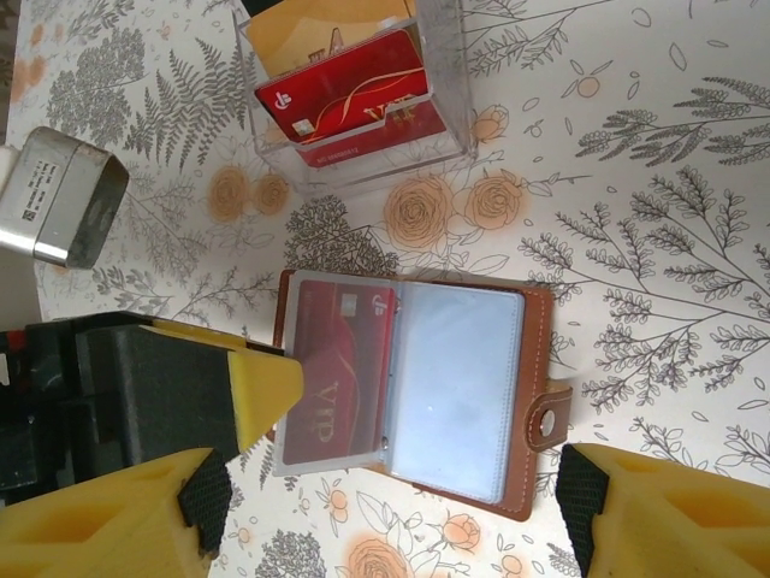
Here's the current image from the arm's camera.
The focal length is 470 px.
Using camera axes x right, y down, z forward, what displacement in millimeters would take the gripper's fingertips to the red credit card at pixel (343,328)?
(-22, -17, 127)
